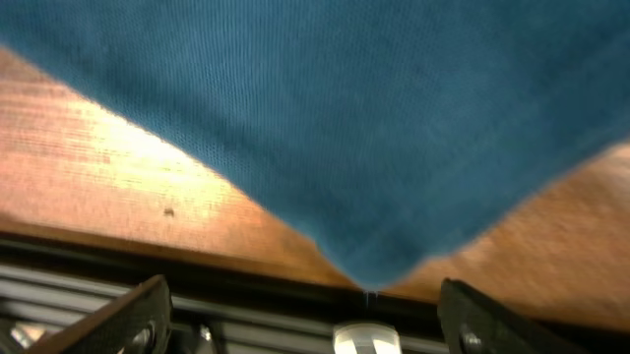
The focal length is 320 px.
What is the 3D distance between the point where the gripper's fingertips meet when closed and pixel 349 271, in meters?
0.029

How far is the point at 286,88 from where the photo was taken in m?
0.092

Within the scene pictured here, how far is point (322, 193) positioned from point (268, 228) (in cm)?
3.1

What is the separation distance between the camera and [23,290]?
0.156 metres

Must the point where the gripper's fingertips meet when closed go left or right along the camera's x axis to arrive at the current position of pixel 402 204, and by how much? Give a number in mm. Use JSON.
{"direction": "right", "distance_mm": 30}

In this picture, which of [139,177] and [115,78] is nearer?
[115,78]

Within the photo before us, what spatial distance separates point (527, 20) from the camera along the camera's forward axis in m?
0.074

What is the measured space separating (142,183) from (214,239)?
0.120 feet

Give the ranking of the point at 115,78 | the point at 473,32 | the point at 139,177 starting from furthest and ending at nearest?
the point at 139,177 > the point at 115,78 > the point at 473,32

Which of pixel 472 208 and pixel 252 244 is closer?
pixel 472 208

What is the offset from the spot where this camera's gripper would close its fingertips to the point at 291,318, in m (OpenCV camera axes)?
(-0.008, 0.026, 0.041)

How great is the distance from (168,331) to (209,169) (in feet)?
0.175

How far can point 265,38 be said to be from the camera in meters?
0.085

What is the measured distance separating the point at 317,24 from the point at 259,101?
0.091 feet

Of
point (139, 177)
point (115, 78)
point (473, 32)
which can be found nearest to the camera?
point (473, 32)

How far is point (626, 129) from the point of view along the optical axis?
3.22 inches

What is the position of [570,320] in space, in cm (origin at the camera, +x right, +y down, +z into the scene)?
(10.8, 6.1, 13.3)

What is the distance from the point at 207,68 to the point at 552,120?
3.80 inches

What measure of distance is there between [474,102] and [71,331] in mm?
106

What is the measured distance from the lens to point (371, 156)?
0.100m

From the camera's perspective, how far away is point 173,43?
90 mm

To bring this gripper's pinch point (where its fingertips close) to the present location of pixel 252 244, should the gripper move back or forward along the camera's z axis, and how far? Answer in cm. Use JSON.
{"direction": "forward", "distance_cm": 4.0}

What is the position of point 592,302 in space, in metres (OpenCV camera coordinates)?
(0.111, 0.050, 0.125)

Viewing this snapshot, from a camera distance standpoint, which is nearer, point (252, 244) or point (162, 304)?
point (162, 304)

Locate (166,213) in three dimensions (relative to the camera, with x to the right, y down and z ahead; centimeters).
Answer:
(-6.0, 1.6, 13.2)

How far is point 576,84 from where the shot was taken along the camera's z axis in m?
0.079

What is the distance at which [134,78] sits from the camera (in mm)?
97
